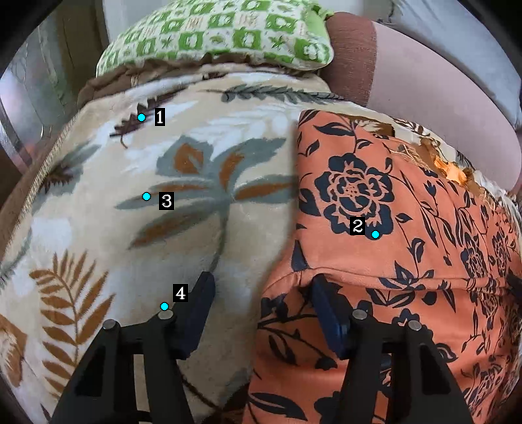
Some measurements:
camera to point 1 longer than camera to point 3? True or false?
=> true
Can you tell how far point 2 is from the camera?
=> 12.3 cm
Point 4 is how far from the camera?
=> 11.0 cm
